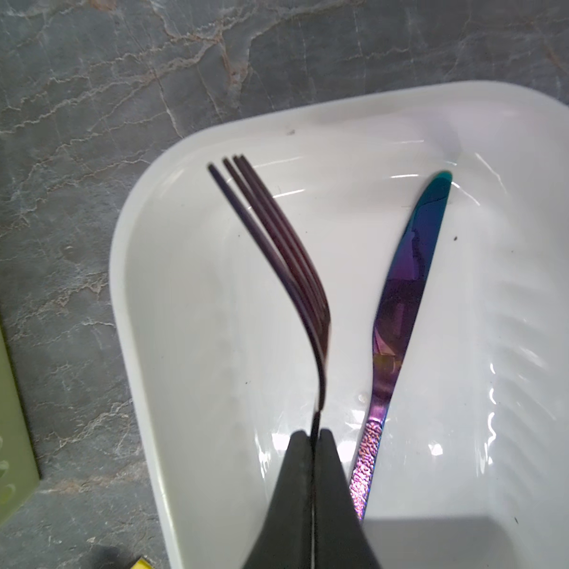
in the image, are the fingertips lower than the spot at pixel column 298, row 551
No.
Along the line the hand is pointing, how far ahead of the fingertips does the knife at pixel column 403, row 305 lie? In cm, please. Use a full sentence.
Along the gripper's pointing direction, the knife at pixel column 403, row 305 lies ahead of the fingertips by 7.3 centimeters.
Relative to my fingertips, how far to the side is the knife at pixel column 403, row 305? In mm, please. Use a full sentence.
The left/right displacement of the knife at pixel column 403, row 305 relative to the tool tip is 47 millimeters right.
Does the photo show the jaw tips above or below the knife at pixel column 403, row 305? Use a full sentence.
In the photo, the jaw tips are below the knife at pixel column 403, row 305.
